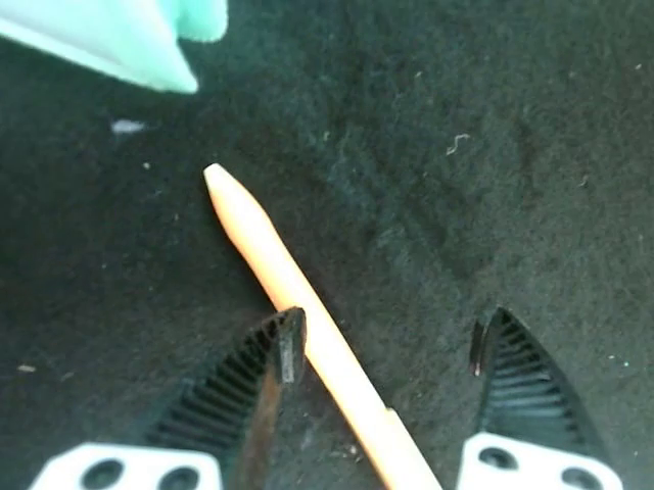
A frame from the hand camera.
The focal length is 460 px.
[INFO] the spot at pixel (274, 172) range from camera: 139 mm
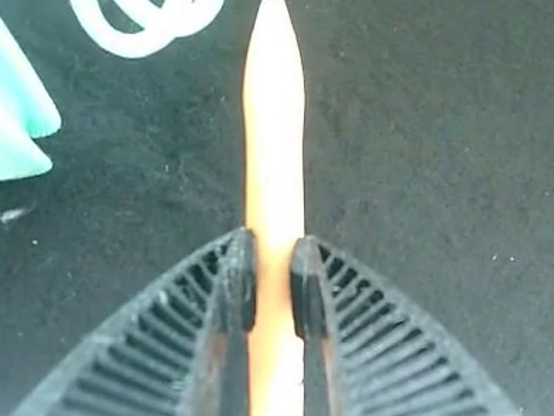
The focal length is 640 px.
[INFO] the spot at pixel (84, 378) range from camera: 95 mm
